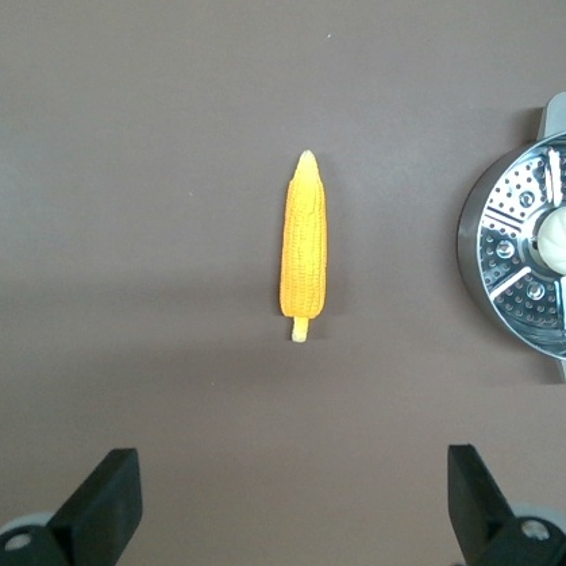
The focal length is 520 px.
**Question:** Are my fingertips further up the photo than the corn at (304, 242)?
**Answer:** no

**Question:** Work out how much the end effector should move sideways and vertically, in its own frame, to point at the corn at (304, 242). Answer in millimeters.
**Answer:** left by 12 mm; up by 38 mm

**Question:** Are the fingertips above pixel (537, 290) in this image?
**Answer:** no

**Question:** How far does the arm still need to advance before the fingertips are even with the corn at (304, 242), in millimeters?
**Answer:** around 387 mm

